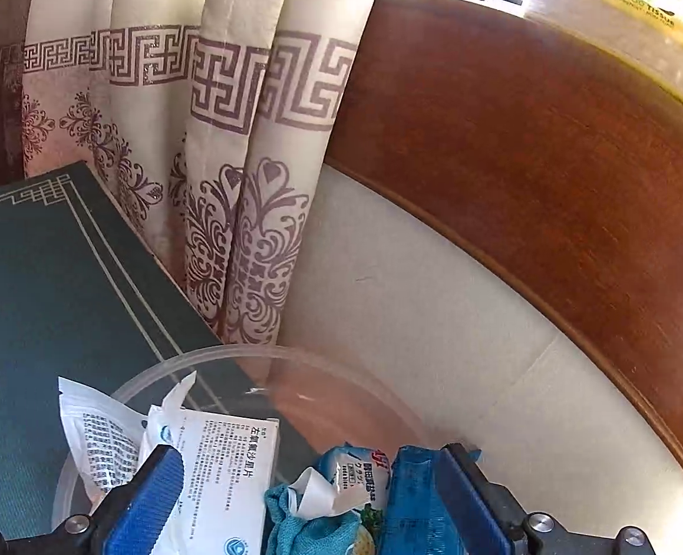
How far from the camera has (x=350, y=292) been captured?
23.4cm

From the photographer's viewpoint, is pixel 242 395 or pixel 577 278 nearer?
pixel 577 278

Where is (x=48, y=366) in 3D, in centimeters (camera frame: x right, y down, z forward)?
(-20.4, 5.1, 18.7)

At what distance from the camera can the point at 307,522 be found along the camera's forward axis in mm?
136

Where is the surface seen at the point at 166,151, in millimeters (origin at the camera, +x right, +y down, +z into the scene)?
(-140, -112, 265)

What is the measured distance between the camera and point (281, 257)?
0.706 ft

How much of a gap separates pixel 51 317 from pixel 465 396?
11.90 inches

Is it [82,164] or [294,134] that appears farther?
[82,164]

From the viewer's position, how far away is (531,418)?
165mm

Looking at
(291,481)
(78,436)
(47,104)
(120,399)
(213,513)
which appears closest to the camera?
(78,436)

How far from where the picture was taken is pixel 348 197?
0.691 feet

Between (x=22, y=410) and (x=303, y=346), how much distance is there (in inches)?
8.53

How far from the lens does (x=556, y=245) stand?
0.439 feet

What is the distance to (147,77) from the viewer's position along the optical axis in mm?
213

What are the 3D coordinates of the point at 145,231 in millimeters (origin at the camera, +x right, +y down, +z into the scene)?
(-176, -49, 297)

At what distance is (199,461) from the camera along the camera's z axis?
0.16 m

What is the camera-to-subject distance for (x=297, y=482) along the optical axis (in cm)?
14.7

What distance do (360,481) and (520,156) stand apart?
18.6 centimetres

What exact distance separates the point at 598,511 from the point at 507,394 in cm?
9.6

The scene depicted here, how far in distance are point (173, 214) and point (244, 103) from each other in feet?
0.55

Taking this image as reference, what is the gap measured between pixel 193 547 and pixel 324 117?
0.21 meters

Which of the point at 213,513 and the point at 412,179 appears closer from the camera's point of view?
the point at 213,513

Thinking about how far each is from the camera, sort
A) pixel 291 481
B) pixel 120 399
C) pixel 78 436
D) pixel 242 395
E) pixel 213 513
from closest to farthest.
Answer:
pixel 78 436
pixel 213 513
pixel 120 399
pixel 291 481
pixel 242 395
